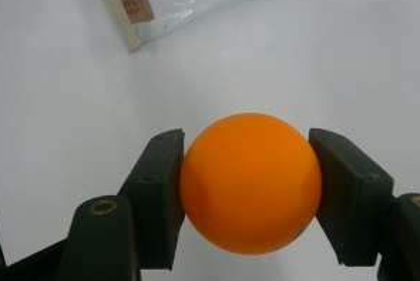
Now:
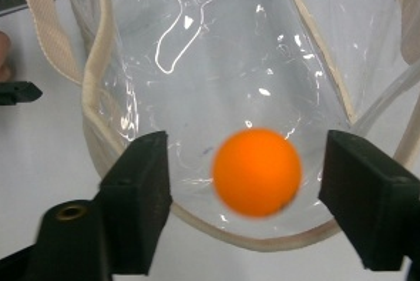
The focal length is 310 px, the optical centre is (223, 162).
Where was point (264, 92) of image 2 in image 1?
out of view
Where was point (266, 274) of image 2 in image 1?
[302, 104]
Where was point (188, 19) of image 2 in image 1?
out of view
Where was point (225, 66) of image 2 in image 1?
out of view
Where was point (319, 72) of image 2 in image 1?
out of view
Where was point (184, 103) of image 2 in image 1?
out of view
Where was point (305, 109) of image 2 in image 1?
out of view
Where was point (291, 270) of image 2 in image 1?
[334, 94]
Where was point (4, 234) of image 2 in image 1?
out of view
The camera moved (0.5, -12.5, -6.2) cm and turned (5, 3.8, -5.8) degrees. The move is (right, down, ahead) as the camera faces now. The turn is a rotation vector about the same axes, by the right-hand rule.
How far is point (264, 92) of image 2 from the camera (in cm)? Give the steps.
Match in image 1: out of view, so can't triangulate
Estimated depth ~ 32.4 cm
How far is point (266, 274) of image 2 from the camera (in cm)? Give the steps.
Match in image 1: (302, 104)
Lens distortion: small
Corrected for the turn = (302, 104) rotated by (-5, -3.8, 5.8) degrees = (284, 139)
Disparity in y = 139 - 274 = -135 px
Pixels from centre = 139 - 162 = -23 px
Depth = (focal length * move down - pixels from centre * move ahead) / disparity = (310 * (-12.5) - (-23) * (-6.2)) / (-135) = (-3875 - 142.6) / (-135) = -4017.6 / (-135) = 29.8 cm
